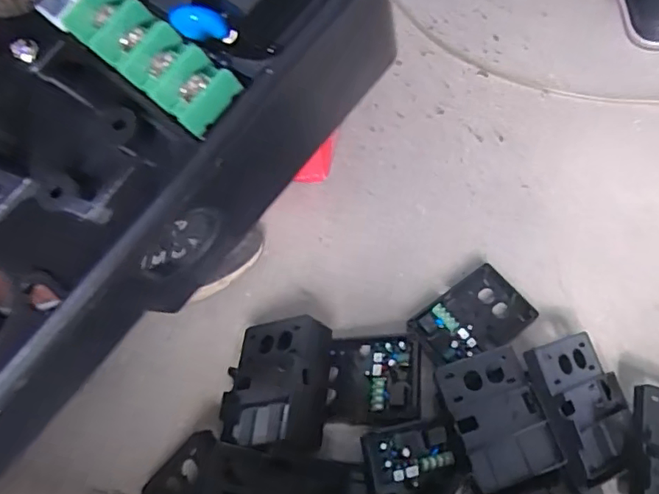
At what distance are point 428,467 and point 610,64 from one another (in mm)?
644

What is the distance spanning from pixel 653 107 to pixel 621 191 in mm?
171

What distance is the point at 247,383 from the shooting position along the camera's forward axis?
0.58 meters

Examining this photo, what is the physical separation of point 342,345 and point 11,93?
52.1 centimetres

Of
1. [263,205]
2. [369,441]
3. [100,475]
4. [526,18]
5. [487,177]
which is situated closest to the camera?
[263,205]

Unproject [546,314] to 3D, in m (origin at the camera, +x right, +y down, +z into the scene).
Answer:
(0.247, 0.077, 0.608)

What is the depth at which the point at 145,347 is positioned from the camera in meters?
0.64

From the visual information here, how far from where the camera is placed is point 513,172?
0.72m

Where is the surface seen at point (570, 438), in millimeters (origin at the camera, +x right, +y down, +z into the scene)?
(219, 174, 487)

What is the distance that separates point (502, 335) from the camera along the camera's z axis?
60.4 cm

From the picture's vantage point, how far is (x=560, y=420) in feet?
1.63

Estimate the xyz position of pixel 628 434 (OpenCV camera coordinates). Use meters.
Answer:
(0.282, 0.178, 0.498)

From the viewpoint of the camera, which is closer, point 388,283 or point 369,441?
point 369,441

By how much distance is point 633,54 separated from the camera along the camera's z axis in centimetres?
79.2

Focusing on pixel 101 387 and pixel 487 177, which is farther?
pixel 487 177

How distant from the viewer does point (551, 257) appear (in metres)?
0.64

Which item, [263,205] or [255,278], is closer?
[263,205]

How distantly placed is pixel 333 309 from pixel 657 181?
1.495 ft

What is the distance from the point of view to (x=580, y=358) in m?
0.54

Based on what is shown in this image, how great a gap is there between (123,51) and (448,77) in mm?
779

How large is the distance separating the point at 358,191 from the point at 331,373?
0.24 meters

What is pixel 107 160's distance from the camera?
112 millimetres

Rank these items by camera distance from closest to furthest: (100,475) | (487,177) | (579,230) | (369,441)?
(369,441), (100,475), (579,230), (487,177)
